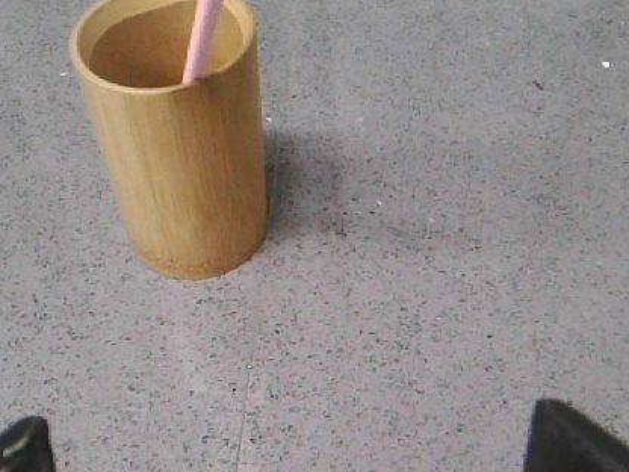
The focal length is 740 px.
[INFO] which farther the spot at pixel (539, 79) or the spot at pixel (501, 220): the spot at pixel (539, 79)
[INFO] camera-to-spot at pixel (34, 371) distance: 0.362 m
[INFO] d(the spot at pixel (501, 220), the spot at pixel (608, 174)): 0.077 m
[INFO] the spot at pixel (543, 17) range from camera: 0.557 m
[INFO] farther object (the spot at pixel (608, 174) | the spot at pixel (511, 403)): the spot at pixel (608, 174)
[INFO] the spot at pixel (377, 217) distance from the spot at pixel (34, 371): 0.203 m
[INFO] measured depth of the spot at pixel (377, 217): 0.431 m
